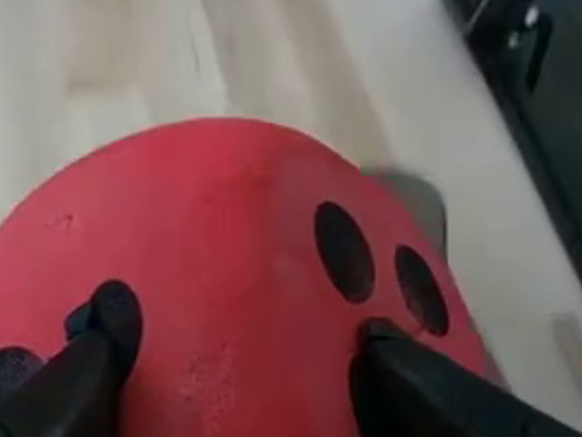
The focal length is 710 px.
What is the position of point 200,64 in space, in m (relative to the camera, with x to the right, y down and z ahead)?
(-0.054, -0.090, 0.413)

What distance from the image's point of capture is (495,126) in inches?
16.14

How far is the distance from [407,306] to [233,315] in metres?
0.037

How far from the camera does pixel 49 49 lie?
1.341ft

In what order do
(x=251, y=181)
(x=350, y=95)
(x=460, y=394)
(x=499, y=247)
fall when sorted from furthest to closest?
(x=350, y=95), (x=499, y=247), (x=251, y=181), (x=460, y=394)

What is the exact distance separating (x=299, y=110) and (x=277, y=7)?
7.7cm

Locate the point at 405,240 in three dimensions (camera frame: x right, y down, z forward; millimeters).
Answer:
(19, 4, 131)

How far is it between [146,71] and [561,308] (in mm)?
251

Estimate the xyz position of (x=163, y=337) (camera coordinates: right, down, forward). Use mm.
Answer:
(-17, 15, 91)

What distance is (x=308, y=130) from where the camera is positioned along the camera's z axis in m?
0.399

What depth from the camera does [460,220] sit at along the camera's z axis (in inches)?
15.01

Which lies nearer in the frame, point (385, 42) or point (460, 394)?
point (460, 394)

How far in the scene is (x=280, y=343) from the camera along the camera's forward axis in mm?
90

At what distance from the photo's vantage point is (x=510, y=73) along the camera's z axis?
41.9cm

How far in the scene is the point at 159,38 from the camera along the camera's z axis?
1.376 feet

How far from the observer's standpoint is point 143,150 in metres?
0.120

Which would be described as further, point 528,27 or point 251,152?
point 528,27

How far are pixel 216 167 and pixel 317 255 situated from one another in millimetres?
20

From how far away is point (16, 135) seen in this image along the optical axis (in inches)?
14.94

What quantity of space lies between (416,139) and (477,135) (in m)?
0.033

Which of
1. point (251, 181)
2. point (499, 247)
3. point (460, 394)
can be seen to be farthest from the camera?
point (499, 247)

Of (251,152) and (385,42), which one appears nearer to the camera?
(251,152)
